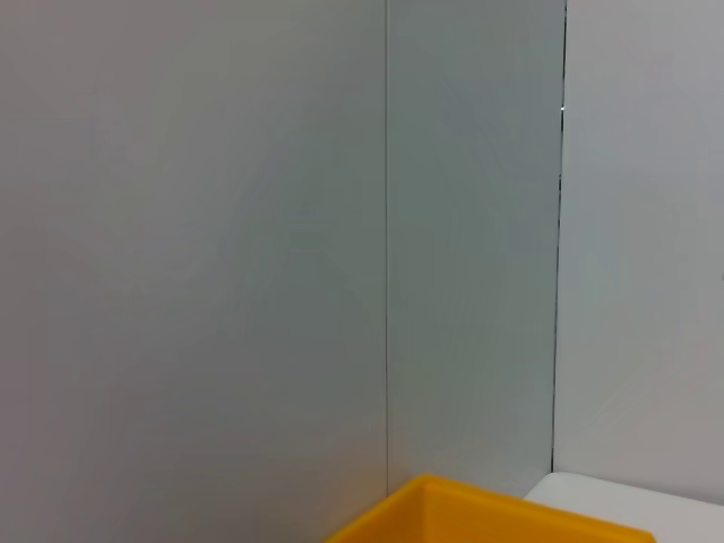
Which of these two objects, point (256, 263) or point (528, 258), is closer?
point (256, 263)

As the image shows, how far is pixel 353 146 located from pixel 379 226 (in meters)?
0.07

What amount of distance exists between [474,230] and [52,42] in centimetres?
43.2

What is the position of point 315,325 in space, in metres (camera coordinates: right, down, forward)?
(-0.026, 0.033, 0.448)

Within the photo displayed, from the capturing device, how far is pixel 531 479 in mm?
835

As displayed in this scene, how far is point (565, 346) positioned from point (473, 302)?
26.7 cm

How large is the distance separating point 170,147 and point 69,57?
63 mm

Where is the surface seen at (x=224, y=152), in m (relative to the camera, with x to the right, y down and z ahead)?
(-0.069, -0.065, 0.368)

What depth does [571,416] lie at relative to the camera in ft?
2.87

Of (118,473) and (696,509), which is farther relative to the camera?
(696,509)

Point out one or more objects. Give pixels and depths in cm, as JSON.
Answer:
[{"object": "grey wall", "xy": [282, 225], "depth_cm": 41.2}]

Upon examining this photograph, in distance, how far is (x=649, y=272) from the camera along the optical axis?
0.81 metres

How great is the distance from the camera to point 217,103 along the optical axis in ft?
1.19

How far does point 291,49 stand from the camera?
0.41 meters

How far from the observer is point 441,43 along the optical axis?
0.56 m

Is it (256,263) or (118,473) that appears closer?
(118,473)

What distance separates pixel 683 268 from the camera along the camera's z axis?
787 millimetres

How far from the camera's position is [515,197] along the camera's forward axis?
2.356 ft
